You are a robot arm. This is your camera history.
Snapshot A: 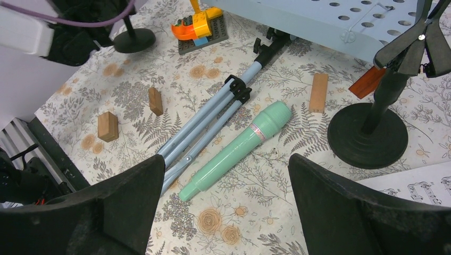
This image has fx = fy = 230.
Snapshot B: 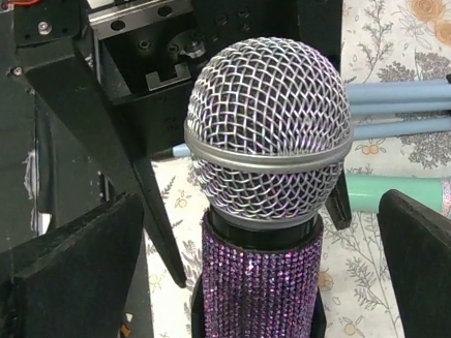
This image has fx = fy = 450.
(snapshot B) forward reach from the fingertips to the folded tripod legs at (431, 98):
22 cm
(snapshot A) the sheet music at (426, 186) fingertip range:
32 cm
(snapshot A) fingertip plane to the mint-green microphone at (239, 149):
14 cm
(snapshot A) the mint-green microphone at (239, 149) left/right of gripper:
right
